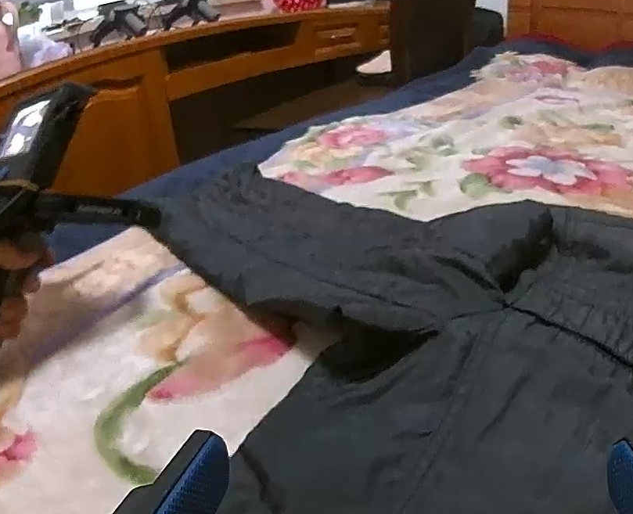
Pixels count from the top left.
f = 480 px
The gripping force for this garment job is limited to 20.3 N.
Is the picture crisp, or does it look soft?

The picture looks somewhat soft, with little fine detail.

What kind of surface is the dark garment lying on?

It is lying on a bed with a floral cover.

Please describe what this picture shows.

A dark jacket is spread out on a bed with a floral cover while a hand-held gripper at the left holds the end of a sleeve, with a wooden desk behind.

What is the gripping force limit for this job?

20.3 N

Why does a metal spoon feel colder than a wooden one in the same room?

Metal conducts heat away from your hand faster than wood does.

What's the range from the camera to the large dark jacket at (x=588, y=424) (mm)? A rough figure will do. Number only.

190

